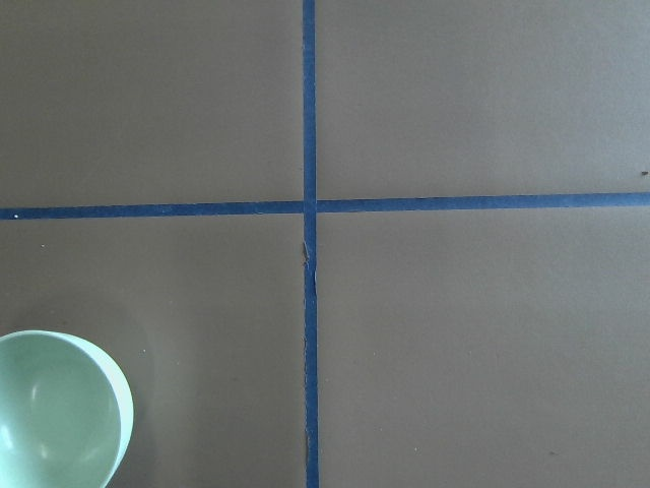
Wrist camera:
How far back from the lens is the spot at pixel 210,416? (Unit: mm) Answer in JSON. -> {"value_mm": 382}
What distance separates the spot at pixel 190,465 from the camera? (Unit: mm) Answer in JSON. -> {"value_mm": 382}
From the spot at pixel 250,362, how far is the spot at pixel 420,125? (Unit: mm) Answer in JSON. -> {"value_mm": 236}
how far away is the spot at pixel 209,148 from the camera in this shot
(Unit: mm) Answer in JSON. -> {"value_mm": 391}
